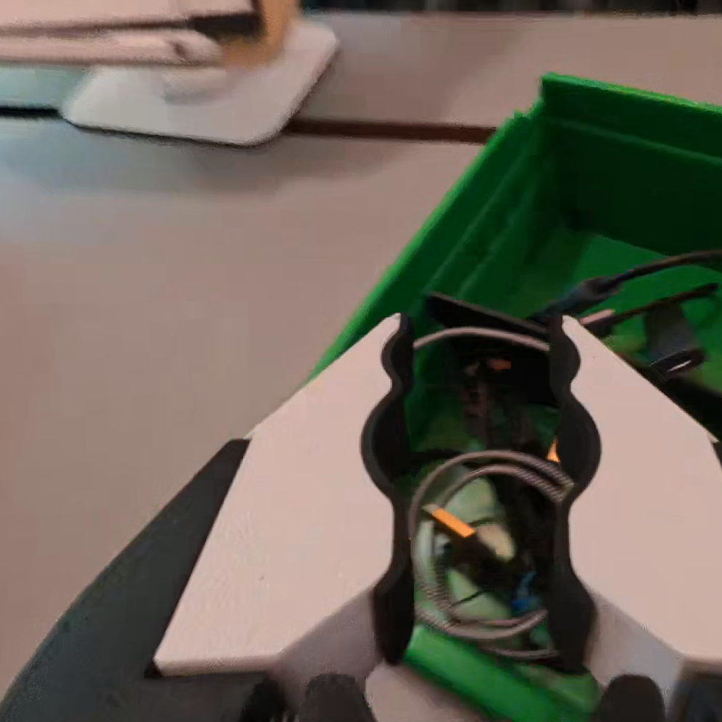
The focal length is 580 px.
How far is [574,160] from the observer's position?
339mm

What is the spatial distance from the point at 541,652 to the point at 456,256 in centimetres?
19.2

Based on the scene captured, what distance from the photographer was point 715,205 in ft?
0.984

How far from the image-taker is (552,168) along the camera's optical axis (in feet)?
1.146

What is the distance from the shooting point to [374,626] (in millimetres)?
72

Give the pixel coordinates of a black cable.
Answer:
(661, 265)

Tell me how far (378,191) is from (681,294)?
0.794 ft

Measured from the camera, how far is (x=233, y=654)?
67 millimetres

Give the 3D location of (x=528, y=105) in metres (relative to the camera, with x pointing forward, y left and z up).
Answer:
(0.460, -0.139, 0.207)

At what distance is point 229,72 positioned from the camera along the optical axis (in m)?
0.577

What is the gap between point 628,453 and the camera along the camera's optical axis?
3.27 inches

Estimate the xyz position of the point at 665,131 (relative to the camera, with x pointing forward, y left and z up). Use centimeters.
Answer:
(29.0, -16.5, 12.4)

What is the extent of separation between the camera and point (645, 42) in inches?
18.21
